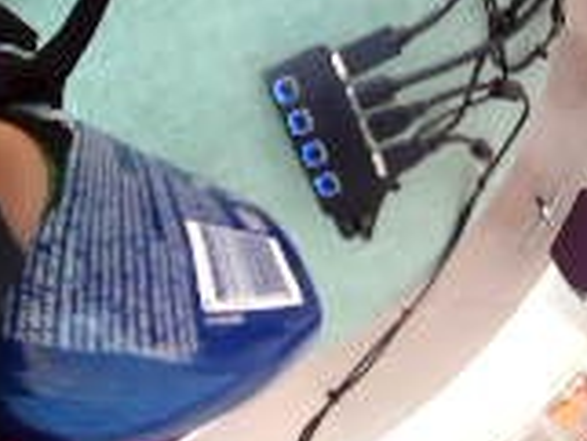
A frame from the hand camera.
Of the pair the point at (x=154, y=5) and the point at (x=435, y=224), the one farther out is the point at (x=435, y=224).
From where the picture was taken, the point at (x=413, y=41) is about 159 mm away.
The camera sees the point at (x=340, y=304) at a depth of 260 mm.
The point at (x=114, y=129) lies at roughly 143 mm from the camera.
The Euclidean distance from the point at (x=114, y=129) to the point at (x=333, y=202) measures 129 mm.
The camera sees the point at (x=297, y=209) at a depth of 198 mm.
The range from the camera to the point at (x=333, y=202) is 163 mm.
